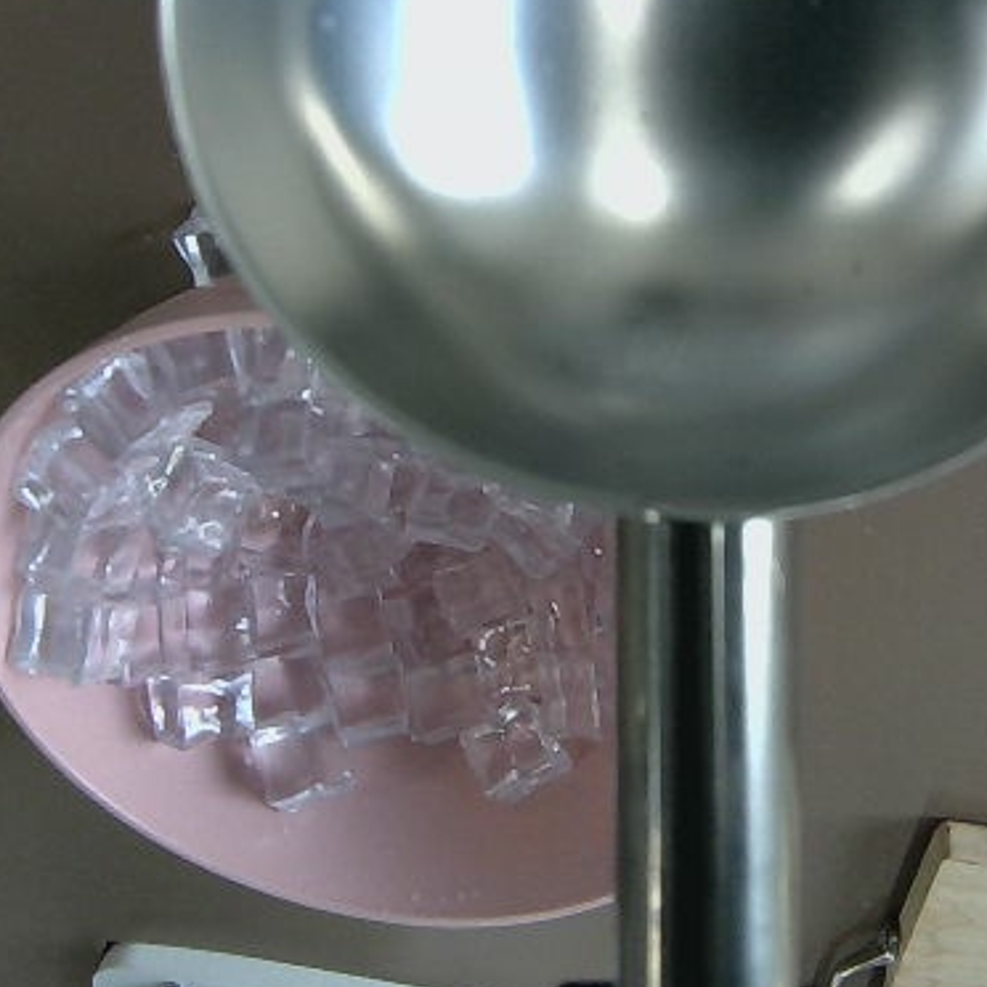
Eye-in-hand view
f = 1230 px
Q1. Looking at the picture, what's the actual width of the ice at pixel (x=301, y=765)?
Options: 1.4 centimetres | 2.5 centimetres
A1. 2.5 centimetres

